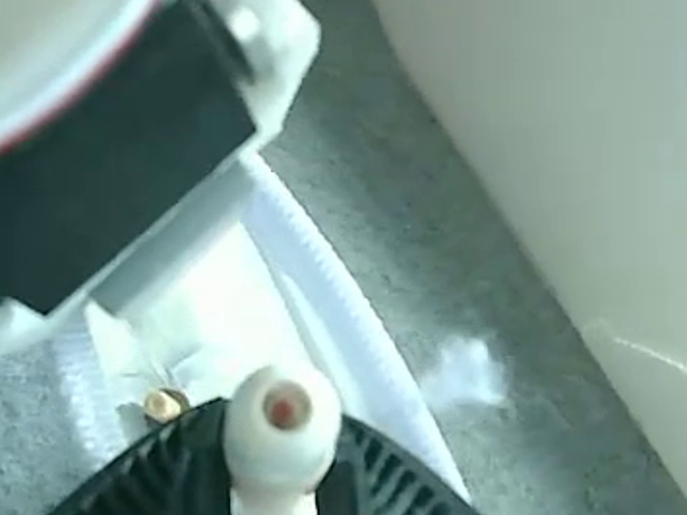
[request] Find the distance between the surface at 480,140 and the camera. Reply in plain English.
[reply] It's roughly 57.3 centimeters from the lens.
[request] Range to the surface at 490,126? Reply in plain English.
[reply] 56.5 centimeters, roughly.
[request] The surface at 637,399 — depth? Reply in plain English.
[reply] It's about 48.7 centimeters away.
